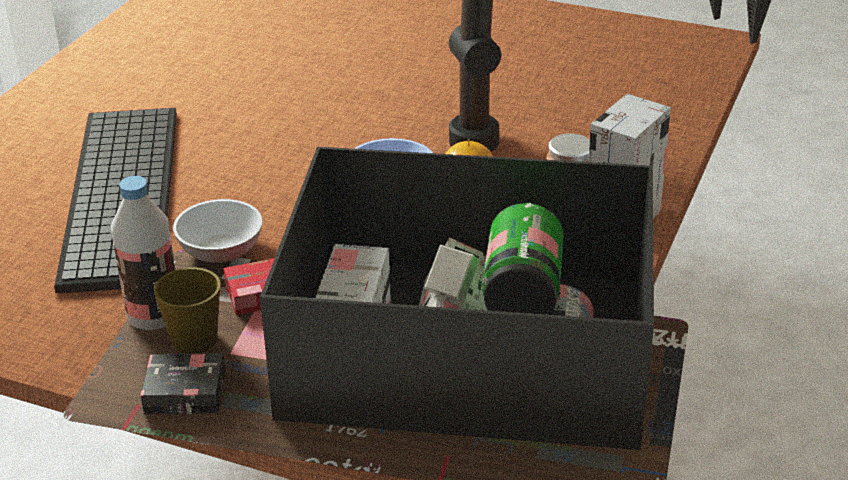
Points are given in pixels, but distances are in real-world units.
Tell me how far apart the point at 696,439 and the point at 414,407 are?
120.2 centimetres

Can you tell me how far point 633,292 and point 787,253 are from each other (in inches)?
56.72

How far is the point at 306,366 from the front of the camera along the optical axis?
143.9 cm

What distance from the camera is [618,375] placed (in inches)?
54.73

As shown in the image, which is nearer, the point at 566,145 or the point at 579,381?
the point at 579,381

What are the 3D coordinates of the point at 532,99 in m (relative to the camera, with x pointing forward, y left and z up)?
(2.071, -0.165, 0.214)

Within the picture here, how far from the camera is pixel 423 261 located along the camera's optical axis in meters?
1.709

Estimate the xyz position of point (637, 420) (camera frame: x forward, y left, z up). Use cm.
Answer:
(142.2, -22.3, -18.9)

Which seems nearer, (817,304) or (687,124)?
(687,124)

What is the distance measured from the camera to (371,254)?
5.166 feet

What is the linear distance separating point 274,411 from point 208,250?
288 mm

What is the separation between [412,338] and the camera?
139.8cm

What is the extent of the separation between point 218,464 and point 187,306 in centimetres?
101.6

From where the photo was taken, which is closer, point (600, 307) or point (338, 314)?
point (338, 314)

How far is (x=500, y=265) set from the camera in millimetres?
1470

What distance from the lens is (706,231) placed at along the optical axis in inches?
120.98

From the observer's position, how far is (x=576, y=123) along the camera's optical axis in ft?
6.595
